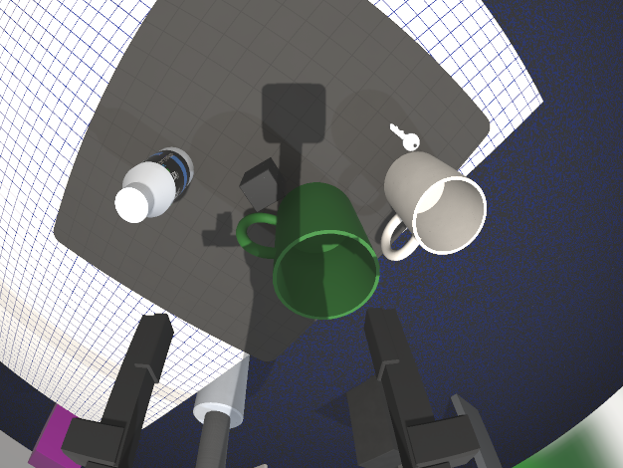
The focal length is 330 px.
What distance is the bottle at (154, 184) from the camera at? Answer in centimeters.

roughly 24.1 cm

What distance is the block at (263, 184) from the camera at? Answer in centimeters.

roughly 28.7 cm

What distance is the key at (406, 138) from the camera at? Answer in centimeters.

roughly 31.9 cm

